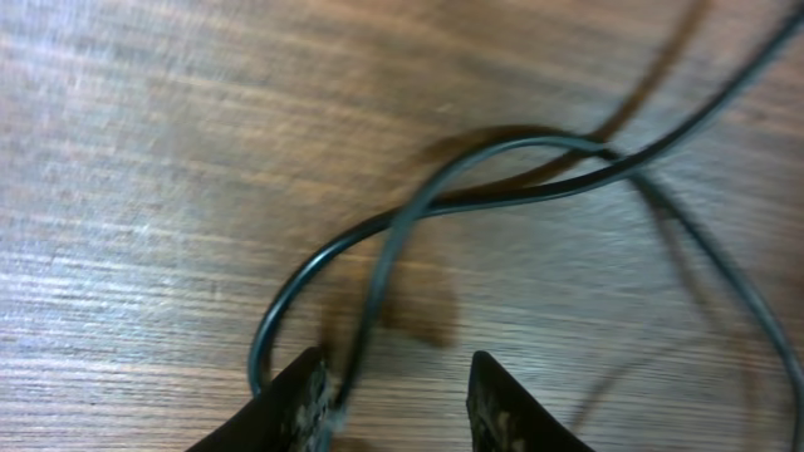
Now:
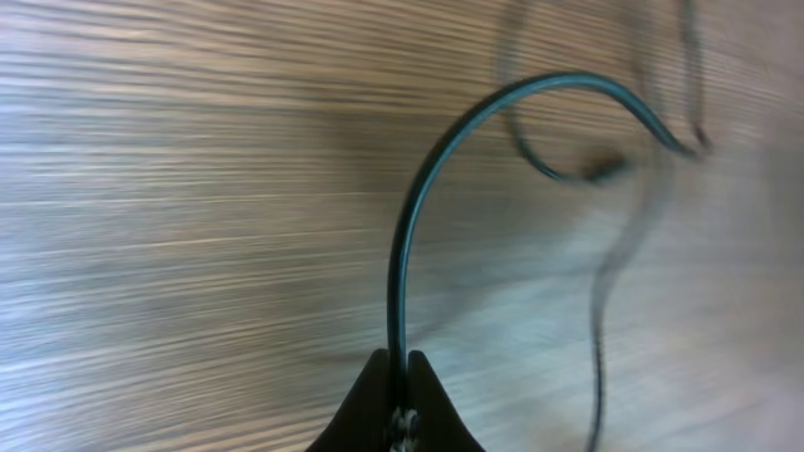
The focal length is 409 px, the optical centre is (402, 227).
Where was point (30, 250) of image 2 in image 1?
[200, 229]
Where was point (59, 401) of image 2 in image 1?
[191, 417]
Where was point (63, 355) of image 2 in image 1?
[206, 368]
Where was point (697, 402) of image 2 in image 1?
out of view
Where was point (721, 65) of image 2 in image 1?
out of view
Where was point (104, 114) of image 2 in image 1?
[338, 52]
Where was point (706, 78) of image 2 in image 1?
out of view
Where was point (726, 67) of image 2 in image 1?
out of view
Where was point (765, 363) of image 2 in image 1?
out of view
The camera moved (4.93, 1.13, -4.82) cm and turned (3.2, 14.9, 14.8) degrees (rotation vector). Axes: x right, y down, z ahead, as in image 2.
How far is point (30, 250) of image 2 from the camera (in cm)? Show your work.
In image 1: (200, 229)
Lens distortion: small
With the camera's turn undone = (200, 229) rotated by (-3.2, -14.9, -14.8) degrees = (56, 332)
Parallax in y = 332 - 250 = 82 px
Pixels from centre = 332 - 227 = 105 px
Depth = (focal length × move down - pixels from centre × move ahead) / parallax = (409 × 1.13 - 105 × (-4.82)) / 82 = (462.17 - (-506.1)) / 82 = 968.27 / 82 = 11.8 cm
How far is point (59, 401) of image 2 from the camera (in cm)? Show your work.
In image 1: (191, 417)
Lens distortion: small
With the camera's turn undone = (191, 417) rotated by (-3.2, -14.9, -14.8) degrees = (99, 557)
Parallax in y = 557 - 401 = 156 px
Pixels from centre = 557 - 227 = 330 px
Depth = (focal length × move down - pixels from centre × move ahead) / parallax = (409 × 1.13 - 330 × (-4.82)) / 156 = (462.17 - (-1590.6)) / 156 = 2052.77 / 156 = 13.2 cm
